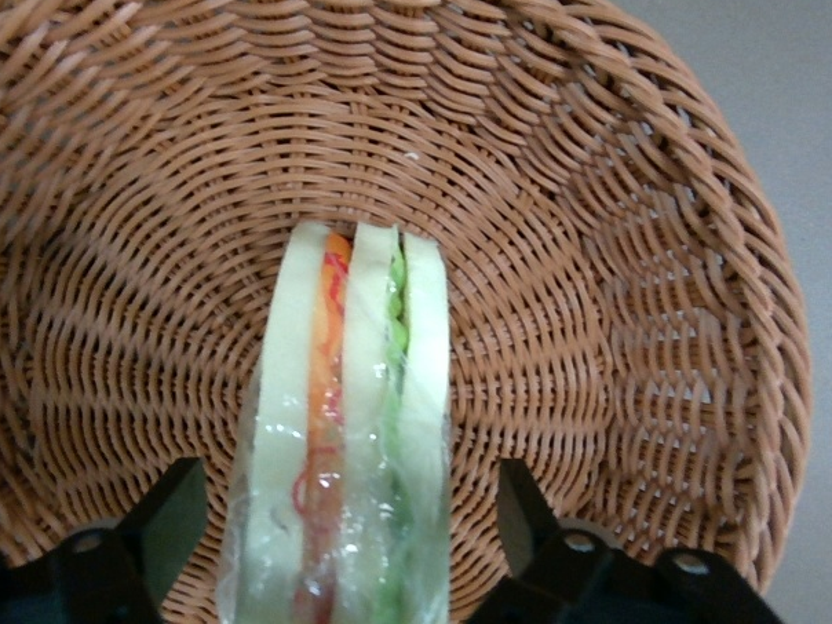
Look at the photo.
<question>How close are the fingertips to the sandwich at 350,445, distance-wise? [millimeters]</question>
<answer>About 39 mm</answer>
